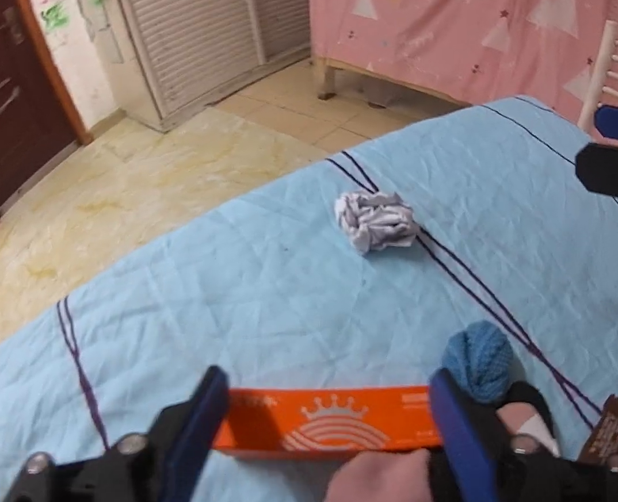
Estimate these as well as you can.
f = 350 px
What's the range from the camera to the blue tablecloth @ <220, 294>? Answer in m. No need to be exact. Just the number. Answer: 0.18
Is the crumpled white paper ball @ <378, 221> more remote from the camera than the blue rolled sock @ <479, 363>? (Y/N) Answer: Y
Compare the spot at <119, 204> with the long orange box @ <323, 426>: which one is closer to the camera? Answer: long orange box @ <323, 426>
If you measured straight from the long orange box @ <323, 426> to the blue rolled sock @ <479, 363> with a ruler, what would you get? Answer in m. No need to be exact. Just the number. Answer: 0.06
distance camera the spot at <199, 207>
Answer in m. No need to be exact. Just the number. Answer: 1.36
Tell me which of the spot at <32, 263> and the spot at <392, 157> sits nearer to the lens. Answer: spot at <392, 157>
